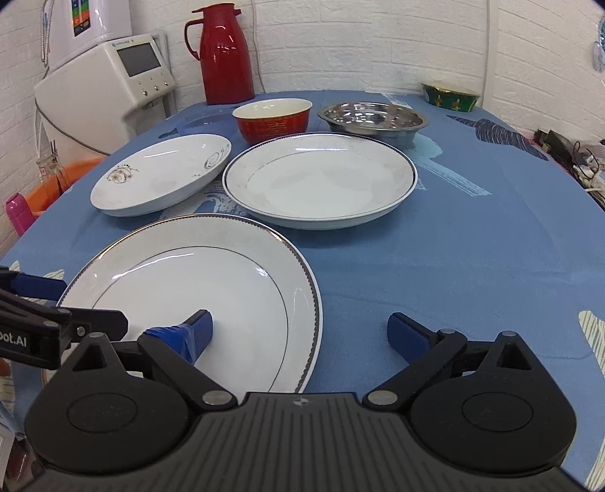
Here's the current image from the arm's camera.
Determine the distance from the spot at pixel column 518, row 135 to the spot at pixel column 73, row 210.
[A] 52 cm
[B] 132 cm
[C] 83 cm
[D] 32 cm
=> C
Depth estimate for the spot at pixel column 537, row 227, please.
[A] 38 cm
[B] 21 cm
=> B
i need the depth for the spot at pixel column 301, row 236
[A] 22 cm
[B] 38 cm
=> A
Could you check if the spot at pixel column 356, row 142 is closer to the camera than 10 cm?
[A] No
[B] Yes
=> A
which is nearer, the spot at pixel column 92, row 347 or the spot at pixel column 518, row 135
[A] the spot at pixel column 92, row 347
[B] the spot at pixel column 518, row 135
=> A
Which of the spot at pixel column 157, row 294 or the spot at pixel column 73, row 210 is the shorter distance from the camera?
[A] the spot at pixel column 157, row 294
[B] the spot at pixel column 73, row 210
=> A
Could you work out the distance between the spot at pixel column 356, row 142 and the spot at pixel column 92, row 347?
[A] 31 cm
[B] 49 cm
=> A
Can you measure the spot at pixel column 301, row 236 to the spot at pixel column 157, row 294?
[A] 5 cm
[B] 12 cm
[C] 25 cm
[D] 2 cm
=> B
